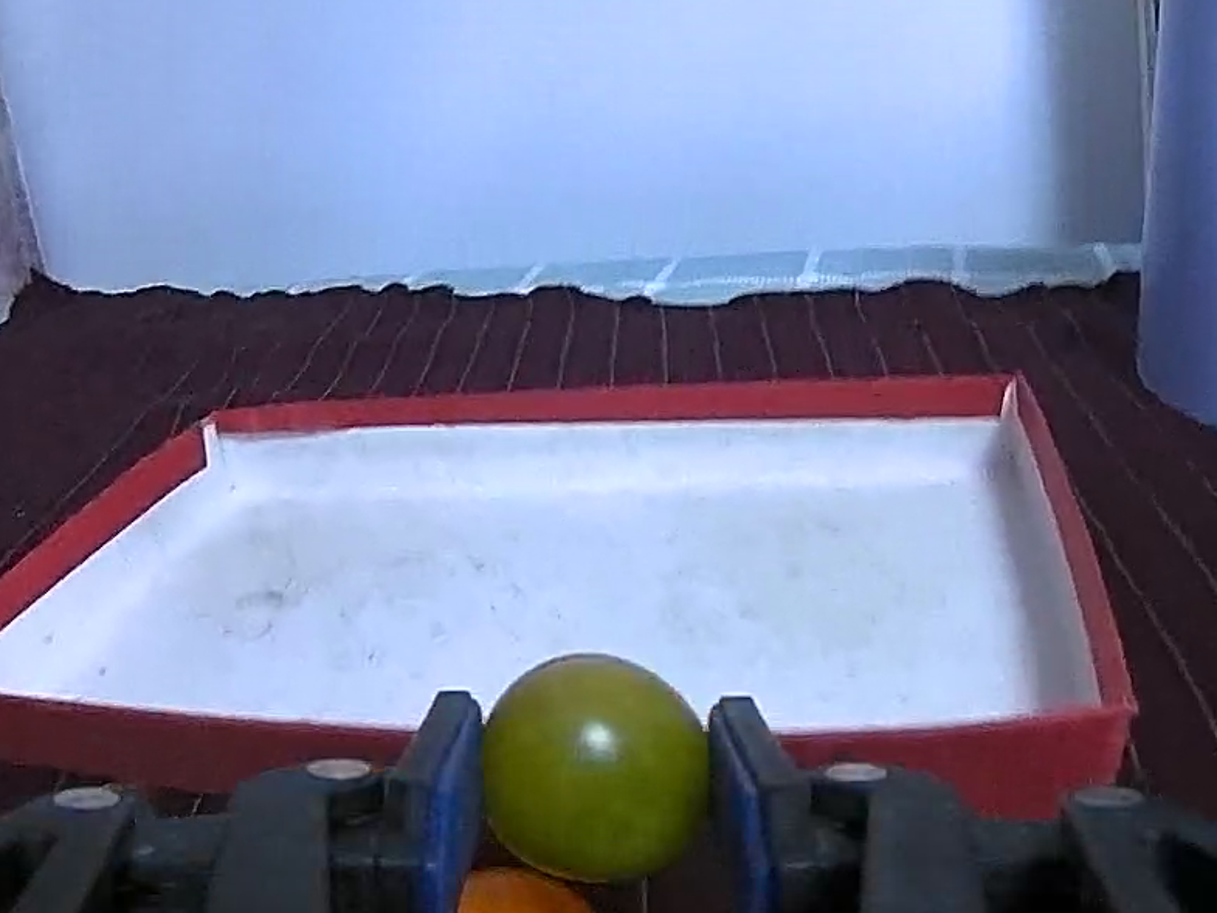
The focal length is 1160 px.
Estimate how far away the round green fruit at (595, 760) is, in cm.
13.9
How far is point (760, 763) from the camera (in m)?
0.111
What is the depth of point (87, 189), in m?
1.237
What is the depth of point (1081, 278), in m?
0.622
